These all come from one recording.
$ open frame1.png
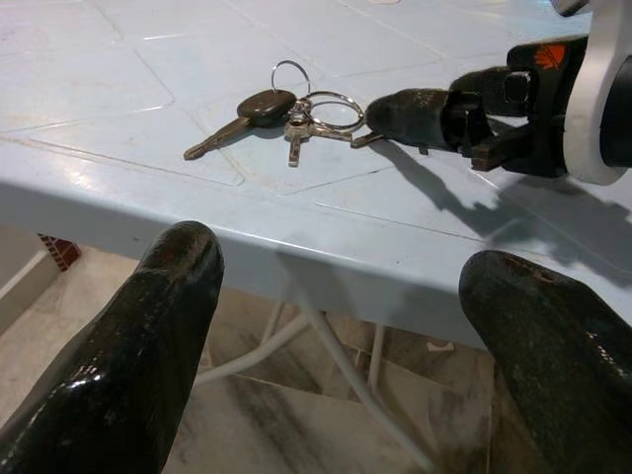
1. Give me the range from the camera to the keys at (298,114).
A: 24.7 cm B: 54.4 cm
A
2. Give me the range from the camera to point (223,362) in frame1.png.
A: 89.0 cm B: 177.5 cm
A
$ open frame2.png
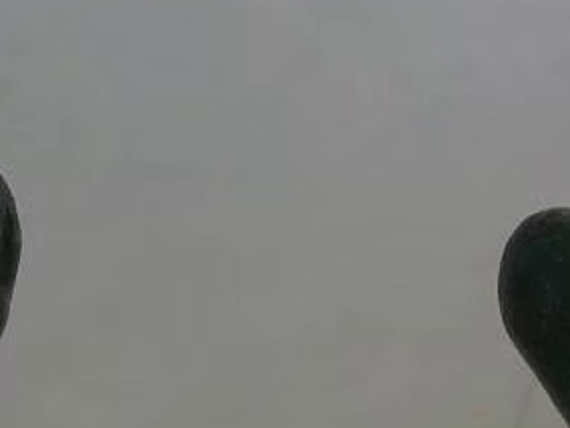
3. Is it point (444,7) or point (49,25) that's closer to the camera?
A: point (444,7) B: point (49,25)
B
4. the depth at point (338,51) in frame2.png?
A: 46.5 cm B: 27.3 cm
A
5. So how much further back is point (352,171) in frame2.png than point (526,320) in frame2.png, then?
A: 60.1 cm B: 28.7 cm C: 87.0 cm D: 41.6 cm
D
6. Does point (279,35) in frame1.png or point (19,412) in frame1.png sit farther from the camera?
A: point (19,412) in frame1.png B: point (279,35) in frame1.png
B
